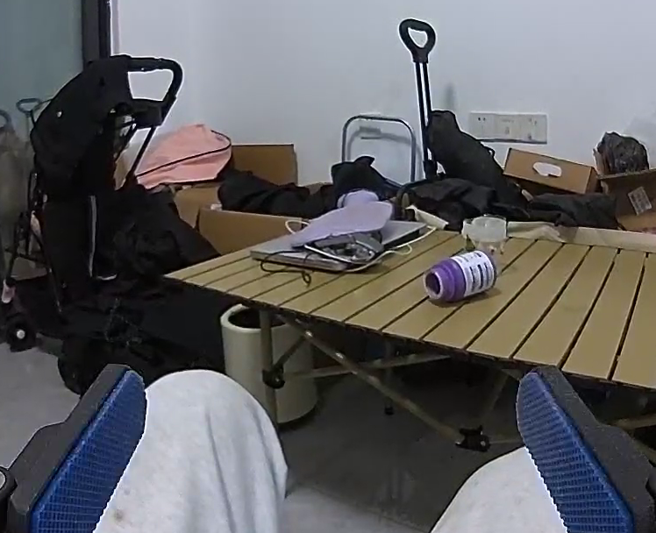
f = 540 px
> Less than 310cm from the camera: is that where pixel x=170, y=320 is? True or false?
true
